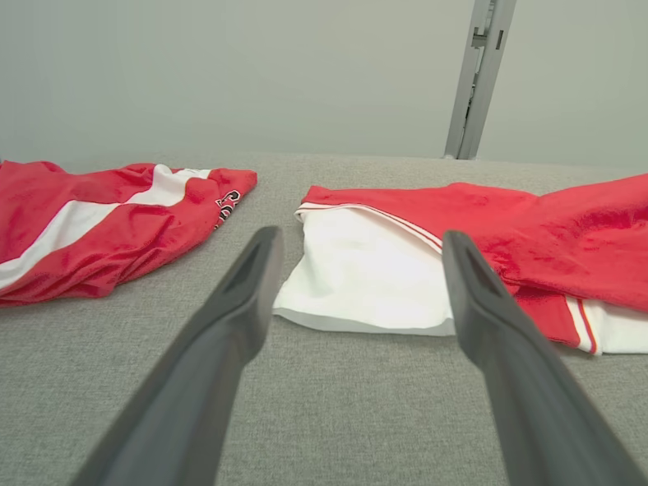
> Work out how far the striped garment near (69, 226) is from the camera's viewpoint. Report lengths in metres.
0.284 m
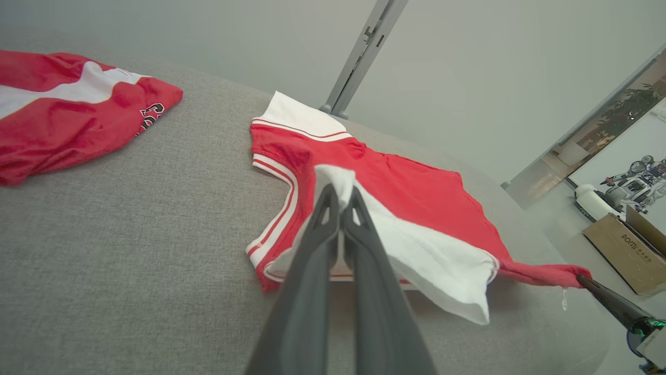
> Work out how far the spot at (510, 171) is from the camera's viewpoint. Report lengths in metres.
1.234 m
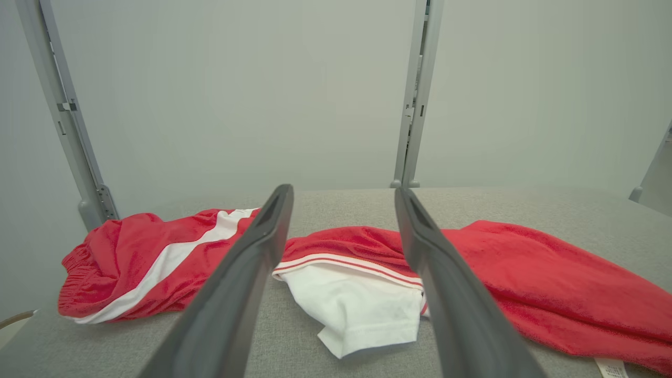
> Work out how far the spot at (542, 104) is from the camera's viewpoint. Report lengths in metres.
0.831 m
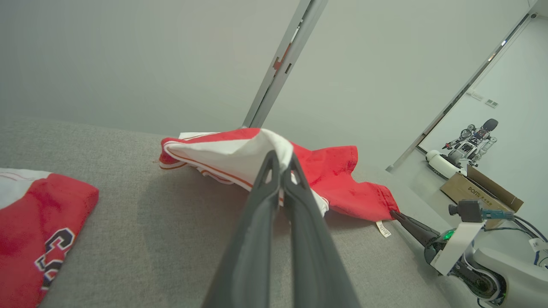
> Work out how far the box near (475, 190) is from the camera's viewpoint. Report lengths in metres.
2.042 m
